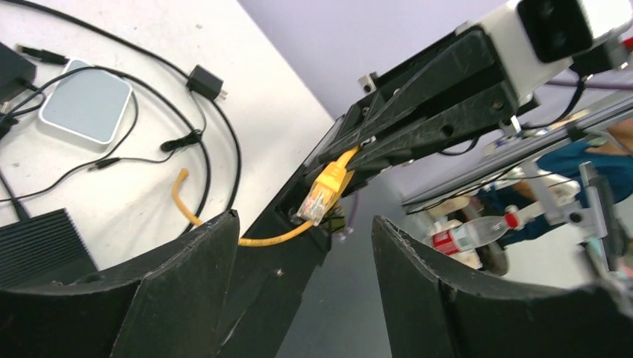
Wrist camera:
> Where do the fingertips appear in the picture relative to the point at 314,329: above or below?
above
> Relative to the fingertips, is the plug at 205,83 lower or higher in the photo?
higher
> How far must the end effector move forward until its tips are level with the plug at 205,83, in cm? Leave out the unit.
35.5
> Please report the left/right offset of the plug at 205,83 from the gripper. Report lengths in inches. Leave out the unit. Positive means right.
-6.7
